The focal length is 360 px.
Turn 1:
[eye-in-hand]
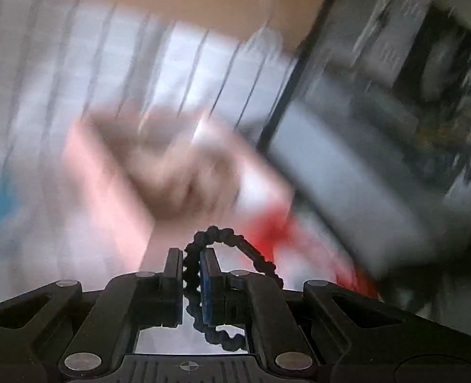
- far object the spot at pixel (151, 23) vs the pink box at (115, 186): the spot at pixel (151, 23)
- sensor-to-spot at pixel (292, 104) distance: 0.530 meters
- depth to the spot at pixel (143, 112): 0.440 meters
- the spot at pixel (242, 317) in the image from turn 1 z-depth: 0.101 meters
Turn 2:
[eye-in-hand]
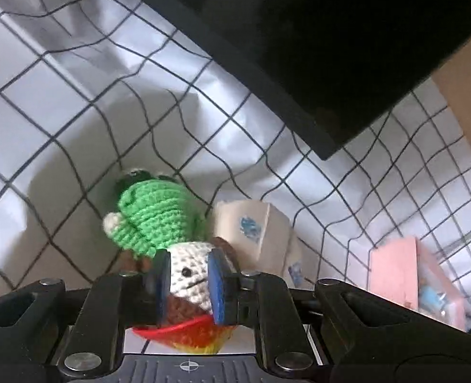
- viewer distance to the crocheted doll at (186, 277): 0.182 meters
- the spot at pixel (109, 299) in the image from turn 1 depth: 0.082 meters
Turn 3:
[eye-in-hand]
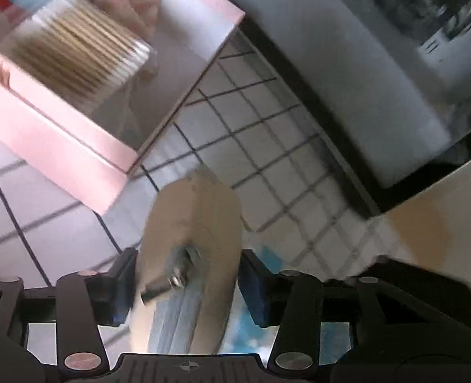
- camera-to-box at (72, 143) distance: 0.163 meters
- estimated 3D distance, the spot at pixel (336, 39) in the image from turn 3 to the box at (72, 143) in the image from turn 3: 0.290 meters
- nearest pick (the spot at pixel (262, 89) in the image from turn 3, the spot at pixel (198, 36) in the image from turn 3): the spot at pixel (198, 36) in the image from turn 3
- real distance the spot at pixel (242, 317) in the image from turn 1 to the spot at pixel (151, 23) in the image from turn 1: 0.427 meters
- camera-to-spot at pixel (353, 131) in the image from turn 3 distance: 0.375 meters
